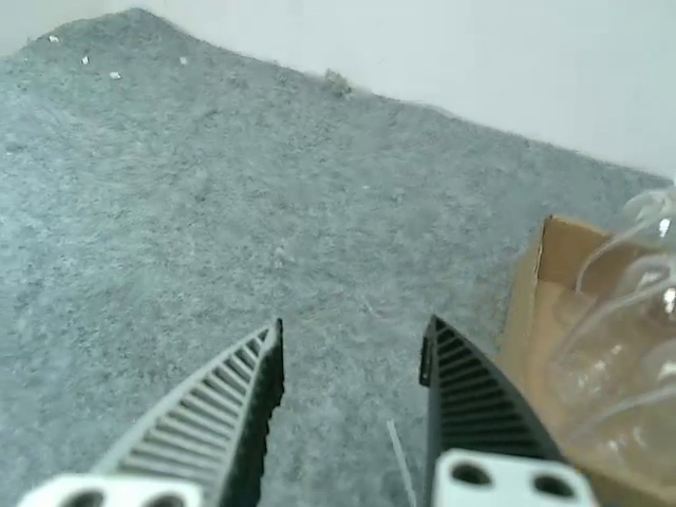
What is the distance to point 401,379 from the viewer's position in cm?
28.2

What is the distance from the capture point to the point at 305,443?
0.249 meters

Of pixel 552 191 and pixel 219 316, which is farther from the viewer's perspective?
pixel 552 191

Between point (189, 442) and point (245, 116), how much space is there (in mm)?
405

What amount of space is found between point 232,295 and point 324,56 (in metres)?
0.339

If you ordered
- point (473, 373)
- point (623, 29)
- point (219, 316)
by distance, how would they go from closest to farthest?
point (473, 373) → point (219, 316) → point (623, 29)

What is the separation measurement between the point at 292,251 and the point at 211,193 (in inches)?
3.46

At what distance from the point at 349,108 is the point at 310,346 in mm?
287

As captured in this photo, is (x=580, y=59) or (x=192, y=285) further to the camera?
(x=580, y=59)

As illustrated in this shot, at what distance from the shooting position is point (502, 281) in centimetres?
35.4

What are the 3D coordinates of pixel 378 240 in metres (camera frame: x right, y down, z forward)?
(0.032, -0.013, 0.367)

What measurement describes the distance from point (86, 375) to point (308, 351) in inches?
4.83

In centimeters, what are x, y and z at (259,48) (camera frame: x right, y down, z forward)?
(-8.9, -24.1, 55.1)

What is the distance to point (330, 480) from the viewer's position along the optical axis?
9.47 inches

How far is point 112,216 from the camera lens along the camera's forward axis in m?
0.342

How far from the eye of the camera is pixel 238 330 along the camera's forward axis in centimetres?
28.9

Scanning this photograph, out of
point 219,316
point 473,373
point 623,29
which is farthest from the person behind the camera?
point 623,29

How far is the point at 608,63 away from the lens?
440 millimetres

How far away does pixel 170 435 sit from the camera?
0.288 feet

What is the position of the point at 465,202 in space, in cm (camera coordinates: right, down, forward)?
(11.2, -4.8, 41.5)

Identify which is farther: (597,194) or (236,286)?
(597,194)

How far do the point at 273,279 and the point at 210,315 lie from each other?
49 mm

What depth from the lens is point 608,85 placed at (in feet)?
1.480
